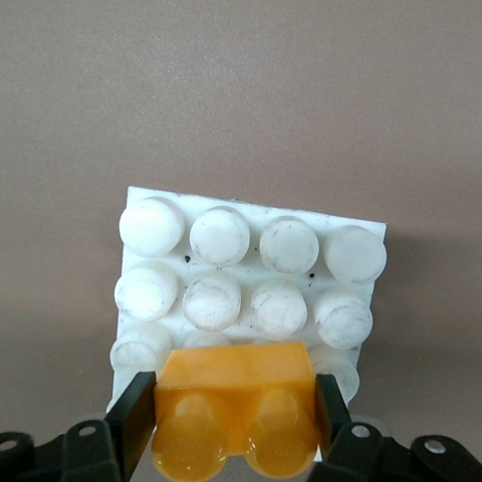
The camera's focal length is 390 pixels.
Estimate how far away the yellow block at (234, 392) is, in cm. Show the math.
Physical size ≈ 4.3 cm
Endpoints: (233, 345), (237, 455)
Apparent size = √((237 − 233)² + (455 − 345)²) = 110 px
Depth = focal length × physical size / apparent size = 390 × 4.3 / 110 = 15.2 cm
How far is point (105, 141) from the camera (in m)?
0.19
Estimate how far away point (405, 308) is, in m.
0.21
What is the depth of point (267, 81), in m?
0.19
